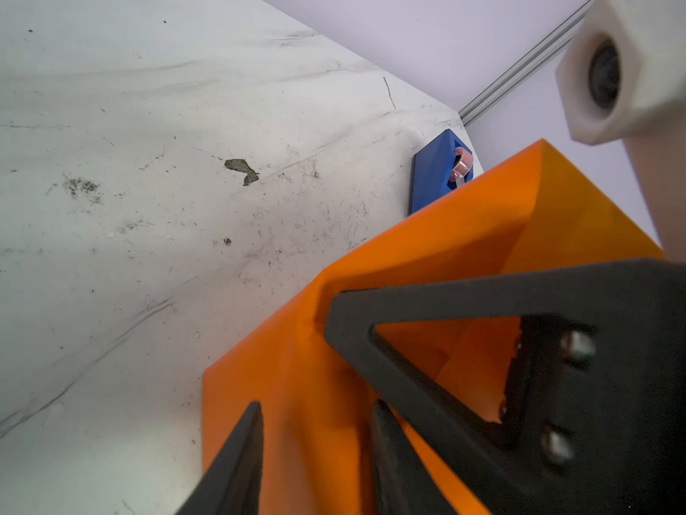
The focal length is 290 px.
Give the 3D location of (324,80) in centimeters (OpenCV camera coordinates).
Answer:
(-2.8, -23.5, 40.7)

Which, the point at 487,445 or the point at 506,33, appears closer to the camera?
the point at 487,445

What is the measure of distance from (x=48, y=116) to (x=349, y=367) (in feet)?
0.818

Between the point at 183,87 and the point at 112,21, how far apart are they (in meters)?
0.072

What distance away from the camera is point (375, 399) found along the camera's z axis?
0.098 m

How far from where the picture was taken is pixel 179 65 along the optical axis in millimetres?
261

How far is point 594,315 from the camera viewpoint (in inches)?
2.61

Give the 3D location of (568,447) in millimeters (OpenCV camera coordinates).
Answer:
(47, 37, 66)

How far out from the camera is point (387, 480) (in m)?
0.073

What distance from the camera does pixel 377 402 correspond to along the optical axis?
0.092 m

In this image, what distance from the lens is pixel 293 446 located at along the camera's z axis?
0.095m

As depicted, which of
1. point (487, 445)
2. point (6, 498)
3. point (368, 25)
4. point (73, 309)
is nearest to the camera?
point (487, 445)

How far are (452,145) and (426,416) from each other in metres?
0.410

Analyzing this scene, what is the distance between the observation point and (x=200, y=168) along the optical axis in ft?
0.776

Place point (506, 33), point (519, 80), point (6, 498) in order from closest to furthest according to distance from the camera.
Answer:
point (6, 498) < point (506, 33) < point (519, 80)

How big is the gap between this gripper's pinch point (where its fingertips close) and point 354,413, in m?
0.013

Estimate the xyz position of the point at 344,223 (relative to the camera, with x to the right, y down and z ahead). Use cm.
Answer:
(0.0, -3.6, 32.4)

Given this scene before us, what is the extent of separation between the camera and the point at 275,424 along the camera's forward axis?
105 millimetres

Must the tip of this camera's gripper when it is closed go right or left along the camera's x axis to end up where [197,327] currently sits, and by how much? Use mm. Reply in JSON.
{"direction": "left", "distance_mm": 91}

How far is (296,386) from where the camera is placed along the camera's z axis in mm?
97

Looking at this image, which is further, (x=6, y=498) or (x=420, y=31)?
(x=420, y=31)

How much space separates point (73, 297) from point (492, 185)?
0.723 ft

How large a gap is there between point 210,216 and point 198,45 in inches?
7.35

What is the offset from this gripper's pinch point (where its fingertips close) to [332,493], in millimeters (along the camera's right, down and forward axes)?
(6, 13, -11)

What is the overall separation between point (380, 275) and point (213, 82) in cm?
28.1

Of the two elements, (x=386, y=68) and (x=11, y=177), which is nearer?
(x=11, y=177)

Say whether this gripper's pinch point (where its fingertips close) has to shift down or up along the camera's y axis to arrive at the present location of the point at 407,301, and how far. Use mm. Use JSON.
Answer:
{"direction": "up", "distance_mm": 38}
